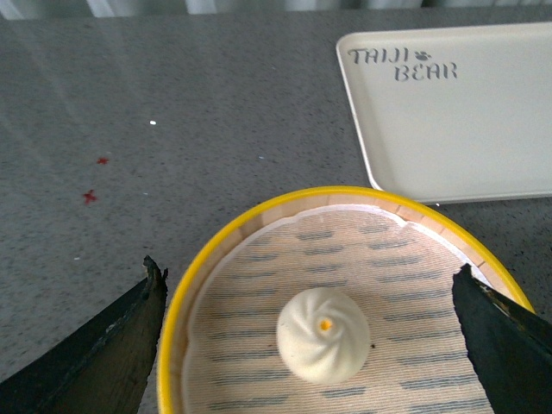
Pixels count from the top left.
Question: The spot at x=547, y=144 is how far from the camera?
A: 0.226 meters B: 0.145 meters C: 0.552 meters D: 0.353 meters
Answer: D: 0.353 meters

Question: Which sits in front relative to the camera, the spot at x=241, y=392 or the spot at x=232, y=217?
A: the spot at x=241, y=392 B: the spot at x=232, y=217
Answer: A: the spot at x=241, y=392

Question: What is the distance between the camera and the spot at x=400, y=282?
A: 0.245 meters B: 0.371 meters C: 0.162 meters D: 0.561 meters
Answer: A: 0.245 meters

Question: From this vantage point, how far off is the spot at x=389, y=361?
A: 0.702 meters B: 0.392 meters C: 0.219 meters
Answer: C: 0.219 meters

